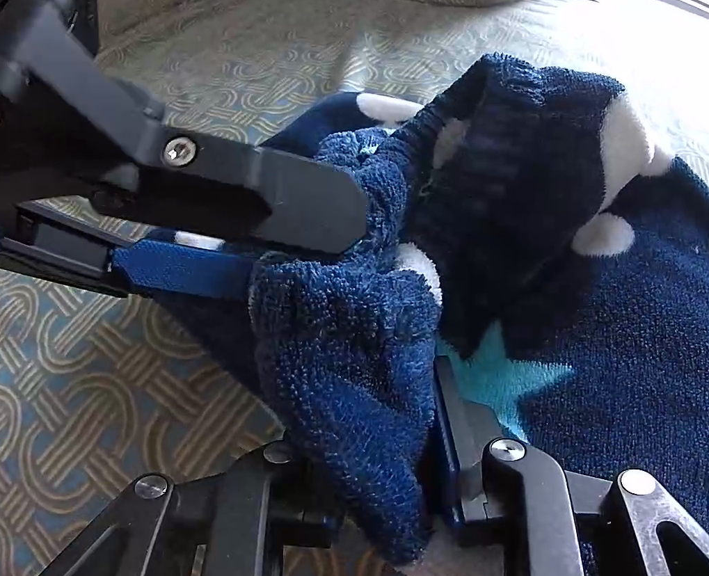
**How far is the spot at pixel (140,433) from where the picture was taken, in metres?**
Roughly 0.198 m

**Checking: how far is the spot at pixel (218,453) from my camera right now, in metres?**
Roughly 0.192 m

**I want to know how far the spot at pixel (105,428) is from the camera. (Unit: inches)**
Roughly 7.8 in

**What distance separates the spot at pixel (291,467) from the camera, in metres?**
Roughly 0.080 m

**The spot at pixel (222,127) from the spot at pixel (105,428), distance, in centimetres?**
Roughly 29.9 cm

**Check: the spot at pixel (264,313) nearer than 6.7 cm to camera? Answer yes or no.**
No

